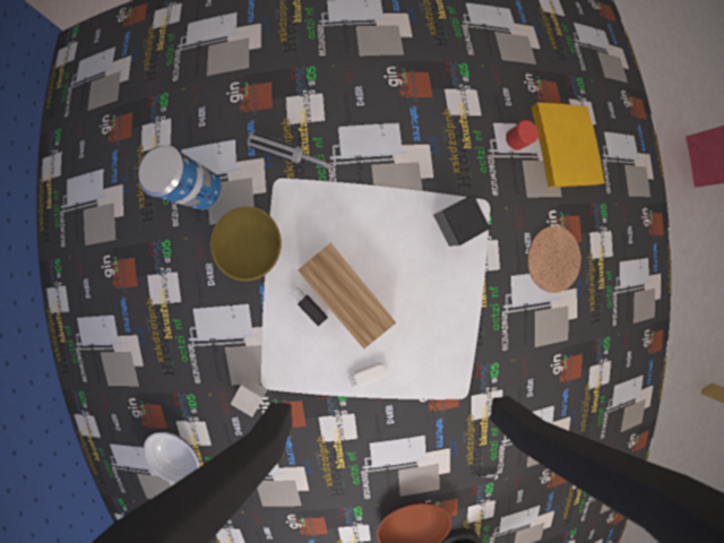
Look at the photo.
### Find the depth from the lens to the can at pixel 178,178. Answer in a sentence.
The depth of the can at pixel 178,178 is 30.2 centimeters.

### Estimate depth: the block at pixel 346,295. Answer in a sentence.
The picture puts the block at pixel 346,295 at a depth of 41.9 centimeters.

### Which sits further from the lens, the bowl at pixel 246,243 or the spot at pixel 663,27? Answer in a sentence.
Of the two, the spot at pixel 663,27 and the bowl at pixel 246,243, the farther is the spot at pixel 663,27.

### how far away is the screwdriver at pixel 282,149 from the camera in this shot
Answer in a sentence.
The screwdriver at pixel 282,149 is at a depth of 41.3 centimeters.

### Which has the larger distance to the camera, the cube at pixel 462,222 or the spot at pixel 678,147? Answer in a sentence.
Between the cube at pixel 462,222 and the spot at pixel 678,147, the more distant from the lens is the spot at pixel 678,147.

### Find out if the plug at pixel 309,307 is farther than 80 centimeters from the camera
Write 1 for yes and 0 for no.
0

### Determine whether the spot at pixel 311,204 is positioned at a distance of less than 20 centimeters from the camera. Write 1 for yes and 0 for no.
0

